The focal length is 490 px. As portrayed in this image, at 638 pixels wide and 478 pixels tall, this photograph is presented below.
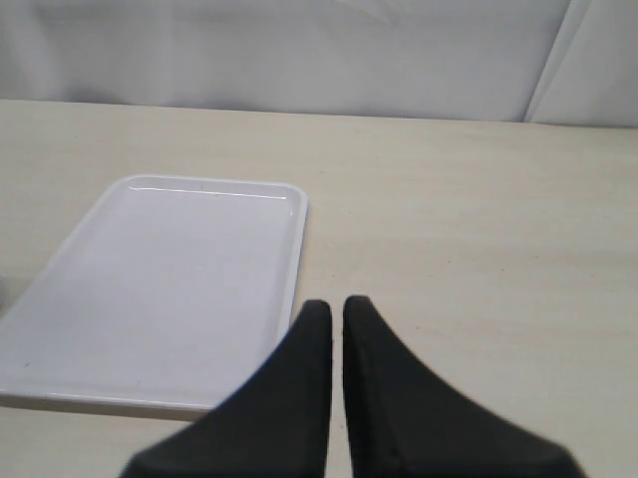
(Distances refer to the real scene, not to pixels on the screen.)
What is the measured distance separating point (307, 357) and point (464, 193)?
0.51 m

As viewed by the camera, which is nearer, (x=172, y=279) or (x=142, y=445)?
(x=142, y=445)

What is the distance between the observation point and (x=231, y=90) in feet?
2.29

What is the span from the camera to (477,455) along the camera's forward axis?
5.3 cm

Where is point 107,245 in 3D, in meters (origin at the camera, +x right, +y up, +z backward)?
(-0.192, -0.023, -0.450)

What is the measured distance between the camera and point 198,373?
346 mm

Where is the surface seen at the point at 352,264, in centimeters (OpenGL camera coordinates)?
(3.1, -4.1, -44.7)

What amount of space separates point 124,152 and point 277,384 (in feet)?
1.88

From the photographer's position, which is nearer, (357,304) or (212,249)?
(357,304)

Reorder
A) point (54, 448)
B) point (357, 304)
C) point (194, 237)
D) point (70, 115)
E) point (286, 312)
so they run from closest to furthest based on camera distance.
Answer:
point (357, 304) → point (54, 448) → point (286, 312) → point (194, 237) → point (70, 115)

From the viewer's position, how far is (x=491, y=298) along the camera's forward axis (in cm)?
42.4

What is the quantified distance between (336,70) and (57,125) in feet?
1.21

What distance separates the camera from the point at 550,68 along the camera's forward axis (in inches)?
25.17

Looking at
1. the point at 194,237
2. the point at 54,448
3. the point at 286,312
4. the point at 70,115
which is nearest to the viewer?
the point at 54,448

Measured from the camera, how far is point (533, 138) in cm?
67.9

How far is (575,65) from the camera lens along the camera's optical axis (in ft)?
2.08

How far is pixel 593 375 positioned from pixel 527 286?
0.09 m

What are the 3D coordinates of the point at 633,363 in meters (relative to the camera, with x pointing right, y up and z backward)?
(0.239, -0.109, -0.376)

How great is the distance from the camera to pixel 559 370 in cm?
36.7

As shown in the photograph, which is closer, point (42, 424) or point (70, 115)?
point (42, 424)

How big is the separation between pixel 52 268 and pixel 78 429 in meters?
0.16

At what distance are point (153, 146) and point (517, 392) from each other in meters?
0.48

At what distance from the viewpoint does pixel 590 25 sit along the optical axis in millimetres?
599
